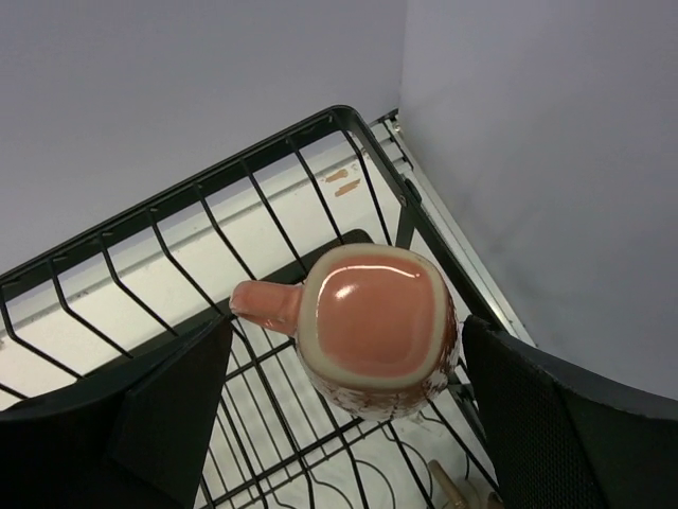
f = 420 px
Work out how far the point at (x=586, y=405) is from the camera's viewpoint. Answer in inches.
About 2.9 inches

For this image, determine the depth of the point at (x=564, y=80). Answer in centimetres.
About 23.9 centimetres

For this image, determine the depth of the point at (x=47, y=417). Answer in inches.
About 2.4 inches

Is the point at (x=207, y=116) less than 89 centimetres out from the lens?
Yes

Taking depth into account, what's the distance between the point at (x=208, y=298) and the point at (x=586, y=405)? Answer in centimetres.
About 37.0 centimetres

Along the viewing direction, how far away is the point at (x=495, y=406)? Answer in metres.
About 0.115 metres

